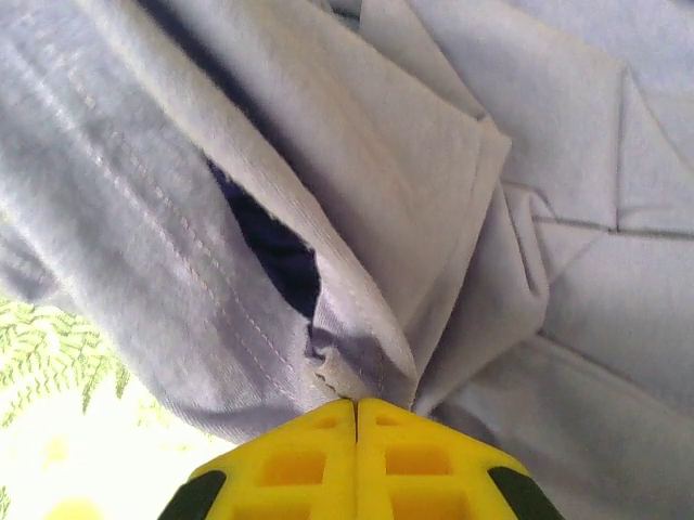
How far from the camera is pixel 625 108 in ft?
0.540

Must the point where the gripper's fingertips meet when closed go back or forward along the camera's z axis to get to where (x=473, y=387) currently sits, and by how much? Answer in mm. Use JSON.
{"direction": "forward", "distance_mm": 78}

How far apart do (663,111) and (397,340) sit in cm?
15.6

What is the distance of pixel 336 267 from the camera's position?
0.294 feet

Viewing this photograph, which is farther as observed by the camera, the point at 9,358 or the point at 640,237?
the point at 9,358

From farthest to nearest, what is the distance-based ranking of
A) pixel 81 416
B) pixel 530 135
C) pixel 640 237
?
pixel 81 416
pixel 530 135
pixel 640 237

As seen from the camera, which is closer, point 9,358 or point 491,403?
point 491,403

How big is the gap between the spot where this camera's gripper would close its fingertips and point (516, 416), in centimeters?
9.9

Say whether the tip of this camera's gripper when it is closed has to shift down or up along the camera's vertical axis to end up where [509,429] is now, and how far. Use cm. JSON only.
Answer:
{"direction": "down", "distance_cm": 3.0}

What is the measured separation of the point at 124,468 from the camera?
0.187 m

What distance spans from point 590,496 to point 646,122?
14.3cm

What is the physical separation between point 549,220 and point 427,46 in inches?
3.43

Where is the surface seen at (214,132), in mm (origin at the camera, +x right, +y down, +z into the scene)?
(-26, -24, 81)

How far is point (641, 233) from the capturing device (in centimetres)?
15.9

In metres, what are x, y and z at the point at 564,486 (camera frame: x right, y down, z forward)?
(0.079, 0.083, 0.154)

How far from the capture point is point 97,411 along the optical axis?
0.653 ft

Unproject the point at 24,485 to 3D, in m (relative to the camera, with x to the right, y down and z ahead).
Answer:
(-0.151, 0.105, 0.194)

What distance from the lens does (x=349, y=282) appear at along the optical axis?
9.1 centimetres

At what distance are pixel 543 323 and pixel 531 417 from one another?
0.121ft

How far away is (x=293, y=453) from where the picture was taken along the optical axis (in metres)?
0.071

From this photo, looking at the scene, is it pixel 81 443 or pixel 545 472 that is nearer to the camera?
pixel 545 472

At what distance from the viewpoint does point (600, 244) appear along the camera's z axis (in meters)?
0.155

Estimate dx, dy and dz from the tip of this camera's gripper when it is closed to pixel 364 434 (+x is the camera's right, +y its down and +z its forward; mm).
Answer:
(1, -5, -20)

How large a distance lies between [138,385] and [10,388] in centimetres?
7.4

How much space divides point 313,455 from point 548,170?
0.152 m

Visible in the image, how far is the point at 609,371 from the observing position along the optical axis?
163 millimetres

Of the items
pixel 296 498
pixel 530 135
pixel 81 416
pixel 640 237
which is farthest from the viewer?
pixel 81 416
